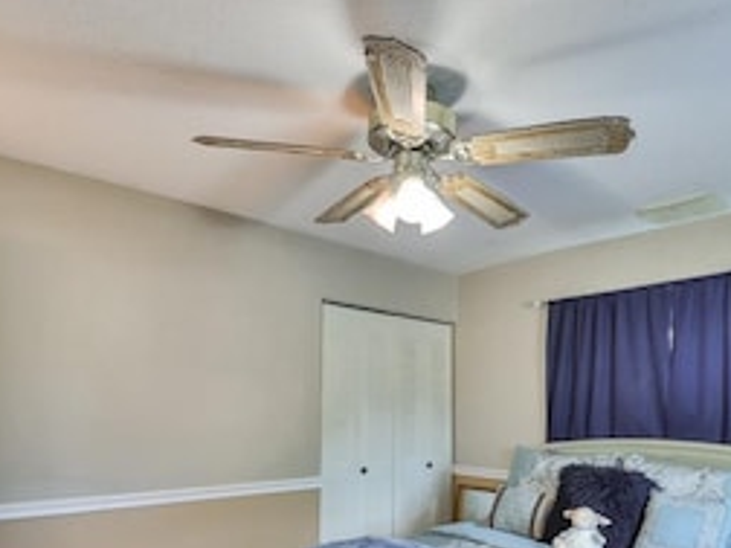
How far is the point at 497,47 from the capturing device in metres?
1.84

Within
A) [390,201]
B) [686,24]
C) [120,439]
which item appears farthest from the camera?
[120,439]

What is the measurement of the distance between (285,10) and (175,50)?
391 millimetres

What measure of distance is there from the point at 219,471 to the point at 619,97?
2.42m

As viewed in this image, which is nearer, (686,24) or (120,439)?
(686,24)

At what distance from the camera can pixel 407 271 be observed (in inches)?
165

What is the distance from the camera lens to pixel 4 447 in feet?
8.28

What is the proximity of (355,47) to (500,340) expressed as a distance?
272 cm

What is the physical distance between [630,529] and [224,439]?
1.98 metres

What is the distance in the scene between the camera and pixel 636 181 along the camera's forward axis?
9.07 ft

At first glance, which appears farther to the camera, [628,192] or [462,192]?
[628,192]

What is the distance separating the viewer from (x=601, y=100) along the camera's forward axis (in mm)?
2108

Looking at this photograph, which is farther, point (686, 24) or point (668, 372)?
point (668, 372)

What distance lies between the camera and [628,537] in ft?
8.05

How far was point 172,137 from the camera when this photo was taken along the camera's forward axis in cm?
250

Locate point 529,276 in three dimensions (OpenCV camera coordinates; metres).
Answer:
(1.06, 0.07, 4.04)

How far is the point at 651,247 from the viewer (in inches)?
136

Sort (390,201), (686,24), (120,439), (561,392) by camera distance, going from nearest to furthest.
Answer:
(686,24) → (390,201) → (120,439) → (561,392)

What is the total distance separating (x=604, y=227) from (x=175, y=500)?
8.55 feet

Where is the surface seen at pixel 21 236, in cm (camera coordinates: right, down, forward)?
(-140, -11, 272)

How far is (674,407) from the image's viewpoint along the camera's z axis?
319 centimetres

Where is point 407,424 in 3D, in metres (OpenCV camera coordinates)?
(0.29, 1.03, 4.01)

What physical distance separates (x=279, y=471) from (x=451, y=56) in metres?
2.33
